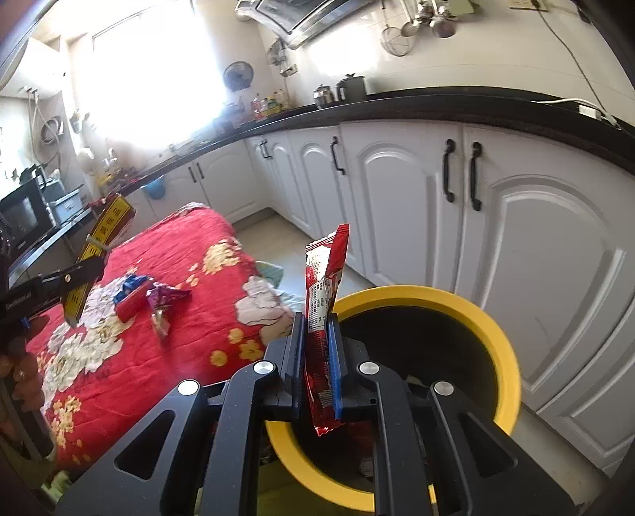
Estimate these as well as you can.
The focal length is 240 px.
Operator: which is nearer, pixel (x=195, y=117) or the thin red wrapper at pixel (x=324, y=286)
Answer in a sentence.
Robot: Looking at pixel (x=195, y=117) and the thin red wrapper at pixel (x=324, y=286), the camera sits closer to the thin red wrapper at pixel (x=324, y=286).
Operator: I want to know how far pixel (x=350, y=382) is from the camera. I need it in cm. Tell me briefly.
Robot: The distance between the lens and pixel (x=350, y=382) is 7.6 centimetres.
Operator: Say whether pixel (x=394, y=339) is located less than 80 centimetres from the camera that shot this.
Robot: Yep
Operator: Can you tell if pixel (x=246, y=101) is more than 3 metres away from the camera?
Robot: Nope
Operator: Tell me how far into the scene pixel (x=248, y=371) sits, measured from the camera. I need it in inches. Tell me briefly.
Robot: Pixel (x=248, y=371) is at a depth of 3.0 inches.
